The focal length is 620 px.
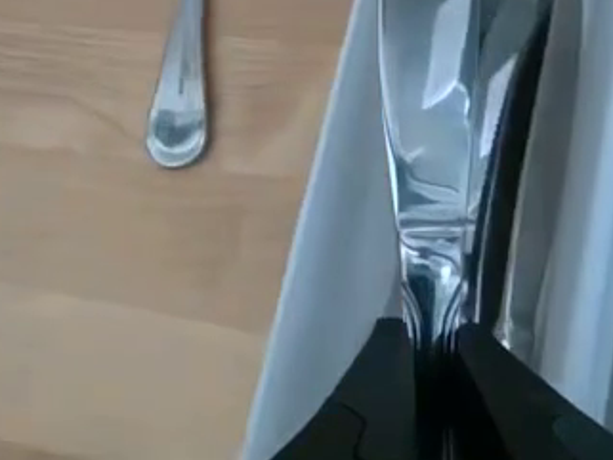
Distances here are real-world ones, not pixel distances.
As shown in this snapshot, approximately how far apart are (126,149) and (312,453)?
0.562 feet

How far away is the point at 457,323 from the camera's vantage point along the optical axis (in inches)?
3.90

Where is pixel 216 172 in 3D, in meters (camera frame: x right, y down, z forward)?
(-0.028, -0.018, 0.203)

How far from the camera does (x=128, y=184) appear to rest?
211 mm

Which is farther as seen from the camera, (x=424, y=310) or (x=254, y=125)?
(x=254, y=125)

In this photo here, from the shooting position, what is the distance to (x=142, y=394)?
0.190 meters

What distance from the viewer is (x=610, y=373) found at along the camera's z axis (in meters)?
0.144

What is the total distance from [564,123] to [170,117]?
12.5cm

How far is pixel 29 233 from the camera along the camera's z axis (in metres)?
0.217

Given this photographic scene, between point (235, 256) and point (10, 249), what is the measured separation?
0.081 metres

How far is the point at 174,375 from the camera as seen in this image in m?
0.189

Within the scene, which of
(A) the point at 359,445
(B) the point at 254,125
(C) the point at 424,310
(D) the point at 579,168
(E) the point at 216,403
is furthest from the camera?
(B) the point at 254,125

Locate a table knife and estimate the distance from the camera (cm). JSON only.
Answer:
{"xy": [421, 107], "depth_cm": 11.5}

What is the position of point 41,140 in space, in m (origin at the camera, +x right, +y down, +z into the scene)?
(-0.092, -0.031, 0.227)

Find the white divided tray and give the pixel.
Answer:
(314, 279)

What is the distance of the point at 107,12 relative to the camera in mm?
233

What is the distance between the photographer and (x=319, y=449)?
63mm

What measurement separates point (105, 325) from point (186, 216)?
4.2cm

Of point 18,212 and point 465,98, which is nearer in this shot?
point 465,98
